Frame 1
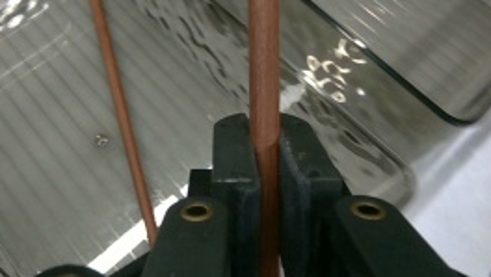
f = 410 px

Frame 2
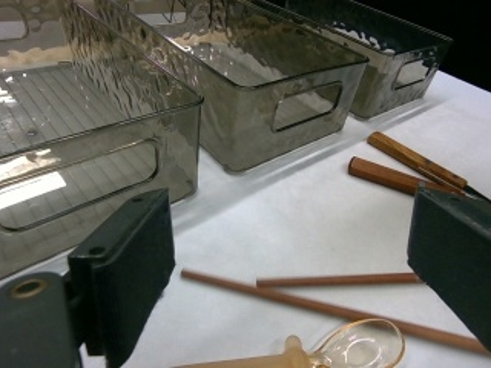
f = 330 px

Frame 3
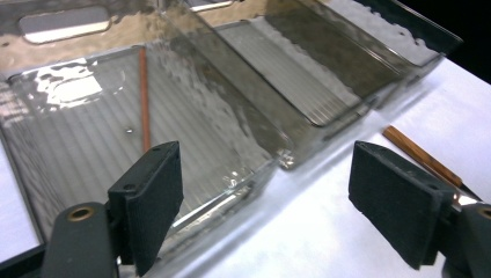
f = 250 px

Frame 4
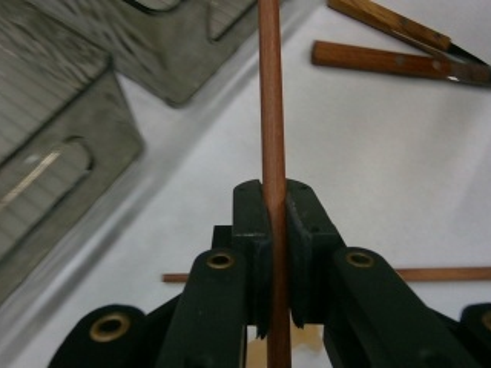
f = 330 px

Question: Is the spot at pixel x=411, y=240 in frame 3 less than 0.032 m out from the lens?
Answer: No.

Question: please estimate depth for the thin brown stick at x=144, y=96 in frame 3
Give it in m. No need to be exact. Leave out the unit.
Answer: 0.28

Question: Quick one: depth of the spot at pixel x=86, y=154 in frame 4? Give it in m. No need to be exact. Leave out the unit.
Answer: 0.16

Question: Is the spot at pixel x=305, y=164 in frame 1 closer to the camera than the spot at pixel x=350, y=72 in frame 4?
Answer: Yes.

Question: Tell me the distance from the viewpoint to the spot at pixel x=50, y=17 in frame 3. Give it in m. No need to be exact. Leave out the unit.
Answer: 0.26

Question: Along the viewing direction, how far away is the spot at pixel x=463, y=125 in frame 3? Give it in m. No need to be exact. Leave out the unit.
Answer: 0.37

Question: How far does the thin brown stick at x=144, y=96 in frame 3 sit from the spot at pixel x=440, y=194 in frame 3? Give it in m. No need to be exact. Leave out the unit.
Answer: 0.28

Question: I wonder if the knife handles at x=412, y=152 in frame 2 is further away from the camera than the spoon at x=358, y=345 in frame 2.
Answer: Yes.

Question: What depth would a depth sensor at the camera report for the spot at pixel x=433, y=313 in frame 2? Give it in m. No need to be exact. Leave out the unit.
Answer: 0.19

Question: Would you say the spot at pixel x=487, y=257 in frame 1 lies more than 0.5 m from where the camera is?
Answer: No.

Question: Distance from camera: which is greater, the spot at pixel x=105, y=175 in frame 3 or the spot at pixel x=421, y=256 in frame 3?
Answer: spot at pixel x=105, y=175 in frame 3

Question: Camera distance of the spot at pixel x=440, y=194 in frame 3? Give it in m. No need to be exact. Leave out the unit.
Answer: 0.06

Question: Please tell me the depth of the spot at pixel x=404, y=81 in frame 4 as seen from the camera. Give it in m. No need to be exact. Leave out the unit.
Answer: 0.24

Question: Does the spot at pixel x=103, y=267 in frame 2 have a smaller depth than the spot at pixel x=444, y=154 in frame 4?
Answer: Yes.

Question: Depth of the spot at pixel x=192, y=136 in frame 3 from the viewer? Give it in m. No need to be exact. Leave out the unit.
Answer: 0.26

